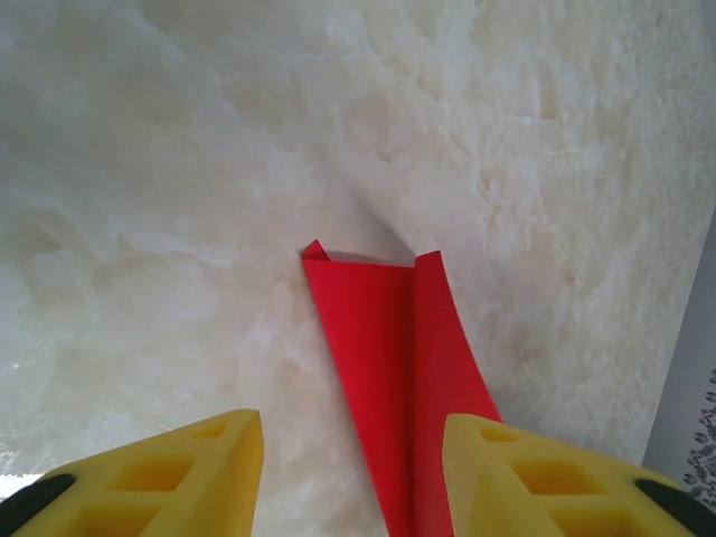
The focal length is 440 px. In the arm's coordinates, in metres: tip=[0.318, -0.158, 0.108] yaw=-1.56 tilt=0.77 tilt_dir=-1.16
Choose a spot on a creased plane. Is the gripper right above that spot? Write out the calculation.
Creased plane: pixel (392, 369)
Spot straight below the gripper: (184, 329)
Error right in the picture ≈ 0.105 m
Error up in the picture ≈ -0.042 m
Picture right, in the arm's axes = (cos(yaw), sin(yaw)) = (cos(-1.56), sin(-1.56)) = (0.011, -1.000)
Picture up, in the arm's axes = (-sin(yaw), cos(yaw)) = (1.000, 0.011)
Move = error right · picture right + error up · picture up = 0.105 · (0.011, -1.000) + (-0.042) · (1.000, 0.011) = (-0.041, -0.105) m
New position = tip + move = (0.318, -0.158) + (-0.041, -0.105) = (0.277, -0.263) m
Length of the move = √((-0.041)² + (-0.105)²) = 0.113 m
Lined up (within 0.02 m)? 0.113 ≥ 0.02, so no
